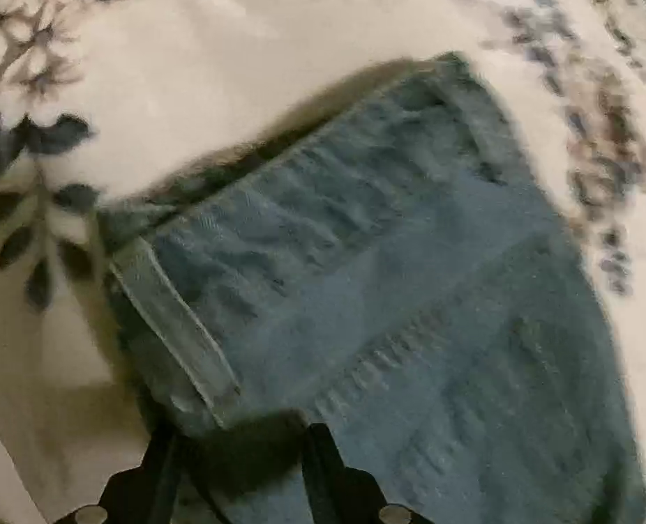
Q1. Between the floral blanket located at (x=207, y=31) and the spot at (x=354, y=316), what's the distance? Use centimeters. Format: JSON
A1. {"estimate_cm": 14.5}

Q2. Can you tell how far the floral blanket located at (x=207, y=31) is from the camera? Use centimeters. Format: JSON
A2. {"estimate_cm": 17.4}

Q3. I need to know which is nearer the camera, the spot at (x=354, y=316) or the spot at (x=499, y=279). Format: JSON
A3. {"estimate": "spot at (x=354, y=316)"}

